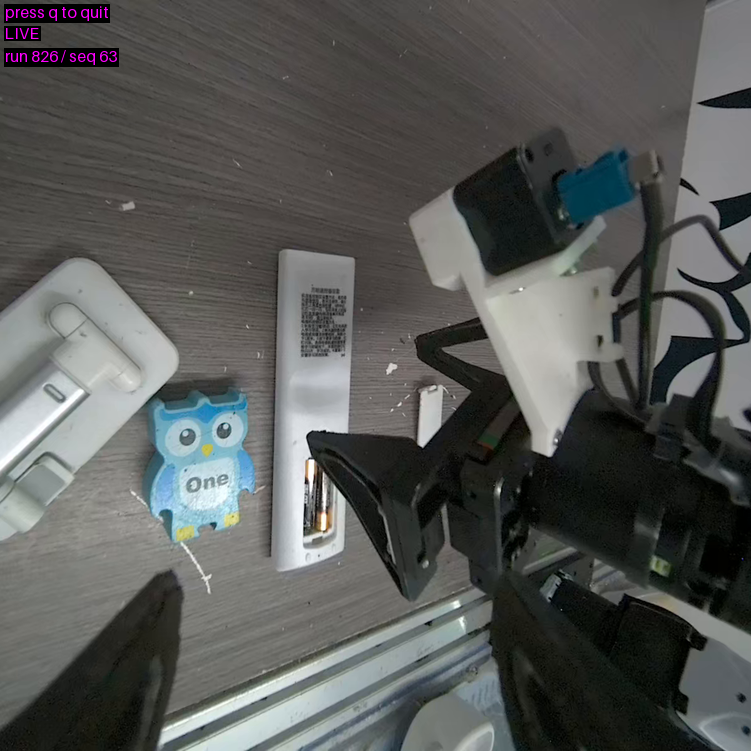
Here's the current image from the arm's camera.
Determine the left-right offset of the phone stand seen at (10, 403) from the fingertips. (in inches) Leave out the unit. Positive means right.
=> -4.9
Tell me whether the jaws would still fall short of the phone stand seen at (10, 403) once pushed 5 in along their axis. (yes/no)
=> No
